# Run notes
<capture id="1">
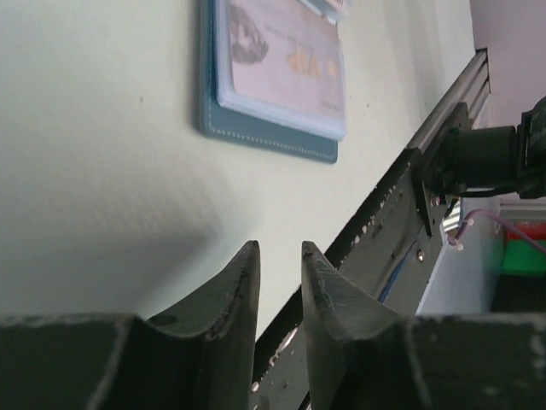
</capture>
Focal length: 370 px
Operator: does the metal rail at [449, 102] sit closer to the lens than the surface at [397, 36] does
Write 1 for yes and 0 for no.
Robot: 0
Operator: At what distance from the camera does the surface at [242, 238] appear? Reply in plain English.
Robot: Seen from the camera, the surface at [242, 238] lies at a depth of 16.5 centimetres.
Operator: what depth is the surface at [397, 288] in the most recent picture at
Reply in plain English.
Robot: The surface at [397, 288] in the most recent picture sits 29.1 centimetres from the camera.
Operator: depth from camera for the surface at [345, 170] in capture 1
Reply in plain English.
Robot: The surface at [345, 170] in capture 1 lies at roughly 23.6 centimetres from the camera.
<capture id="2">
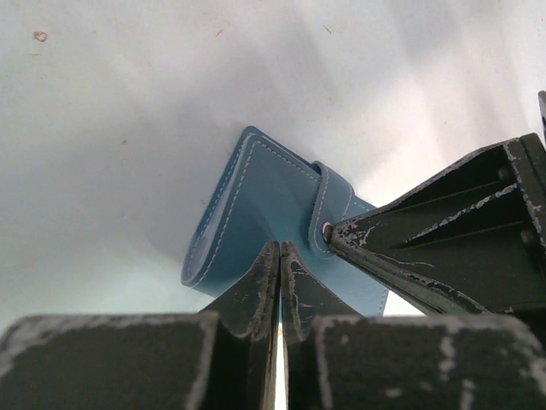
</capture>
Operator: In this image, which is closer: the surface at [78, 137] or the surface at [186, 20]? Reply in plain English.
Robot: Of the two, the surface at [78, 137] and the surface at [186, 20], the one nearest the camera is the surface at [78, 137].
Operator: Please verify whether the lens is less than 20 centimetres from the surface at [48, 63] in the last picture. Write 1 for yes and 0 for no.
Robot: 1
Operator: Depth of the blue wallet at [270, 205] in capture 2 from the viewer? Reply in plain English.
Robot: Seen from the camera, the blue wallet at [270, 205] in capture 2 lies at a depth of 15.7 centimetres.
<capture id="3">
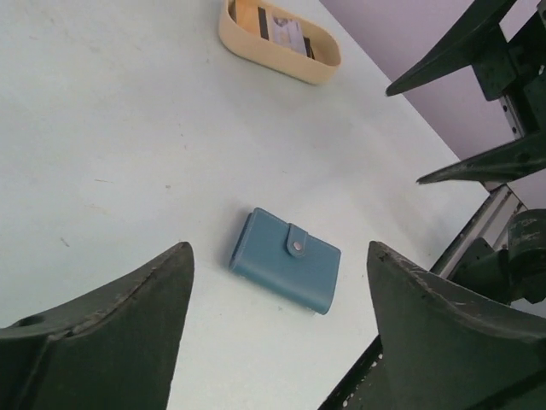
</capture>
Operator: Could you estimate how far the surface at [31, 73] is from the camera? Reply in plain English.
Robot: The distance between the camera and the surface at [31, 73] comes out to 36.0 centimetres.
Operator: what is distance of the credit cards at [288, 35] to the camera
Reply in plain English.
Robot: The credit cards at [288, 35] are at a depth of 55.0 centimetres.
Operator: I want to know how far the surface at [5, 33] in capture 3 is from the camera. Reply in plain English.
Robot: The surface at [5, 33] in capture 3 lies at roughly 37.0 centimetres from the camera.
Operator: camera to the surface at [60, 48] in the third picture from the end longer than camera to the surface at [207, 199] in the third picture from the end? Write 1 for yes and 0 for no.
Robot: 0
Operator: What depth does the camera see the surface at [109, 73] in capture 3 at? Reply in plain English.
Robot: The distance between the lens and the surface at [109, 73] in capture 3 is 40.3 centimetres.
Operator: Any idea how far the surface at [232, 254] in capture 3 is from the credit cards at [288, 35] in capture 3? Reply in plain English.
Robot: Measured point to point, the surface at [232, 254] in capture 3 and the credit cards at [288, 35] in capture 3 are 36.8 centimetres apart.
